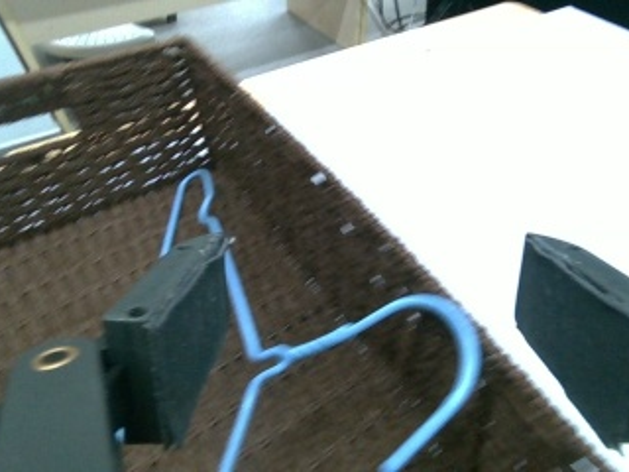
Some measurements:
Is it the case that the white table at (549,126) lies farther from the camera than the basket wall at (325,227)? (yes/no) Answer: yes
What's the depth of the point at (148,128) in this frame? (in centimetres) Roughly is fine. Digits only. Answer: 34
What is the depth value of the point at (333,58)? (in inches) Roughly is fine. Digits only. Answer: 22
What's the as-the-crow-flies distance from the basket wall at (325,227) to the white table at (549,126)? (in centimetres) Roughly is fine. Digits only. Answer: 33
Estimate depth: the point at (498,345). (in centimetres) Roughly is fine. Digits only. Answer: 15
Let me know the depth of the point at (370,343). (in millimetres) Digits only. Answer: 258
